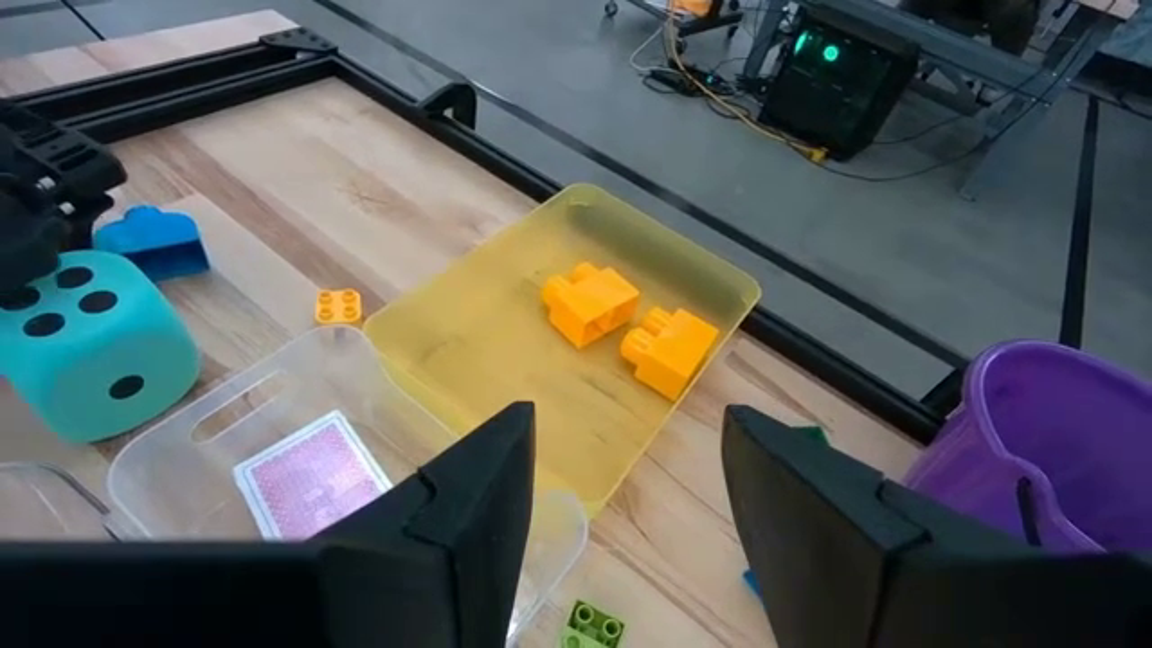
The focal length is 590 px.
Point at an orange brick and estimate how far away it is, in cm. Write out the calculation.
Position in the image: (666, 344)
Opposite edges: (634, 328), (697, 366)
Size in the image = sqrt((697 - 634)^2 + (366 - 328)^2) = 74 px
Real size ≈ 5.7 cm
Depth = focal length * real size / size in the image = 590 * 5.7 / 74 = 45.4 cm
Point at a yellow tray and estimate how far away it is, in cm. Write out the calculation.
Position in the image: (474, 350)
Opposite edges: (468, 254), (674, 408)
Size in the image = sqrt((674 - 468)^2 + (408 - 254)^2) = 257 px
Real size ≈ 19.7 cm
Depth = focal length * real size / size in the image = 590 * 19.7 / 257 = 45.2 cm
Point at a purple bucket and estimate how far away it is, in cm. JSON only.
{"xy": [1050, 425], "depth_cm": 39.8}
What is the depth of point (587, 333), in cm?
45.8
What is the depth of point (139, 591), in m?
0.035
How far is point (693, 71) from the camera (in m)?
3.031
